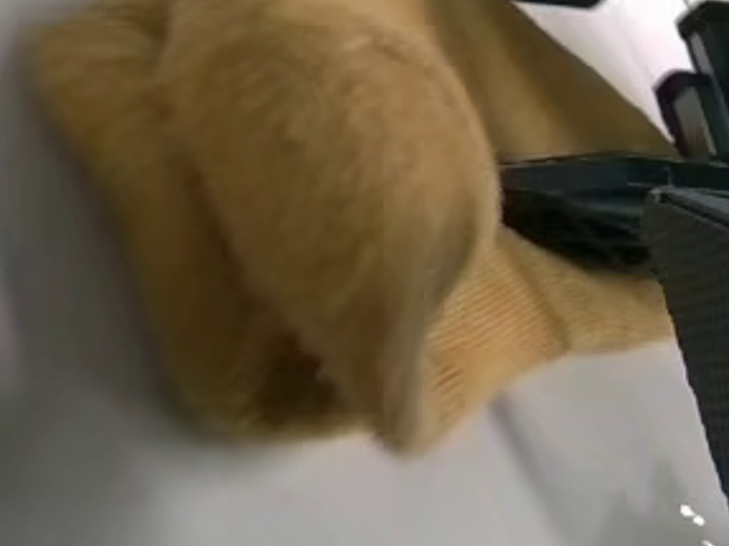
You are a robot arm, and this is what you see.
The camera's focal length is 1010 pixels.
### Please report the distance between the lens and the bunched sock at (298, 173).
0.108 m, roughly.

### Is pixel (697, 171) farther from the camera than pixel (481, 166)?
yes

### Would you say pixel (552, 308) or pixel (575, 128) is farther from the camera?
Pixel (575, 128), it's more distant.

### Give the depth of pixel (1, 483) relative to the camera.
Depth: 0.095 m.

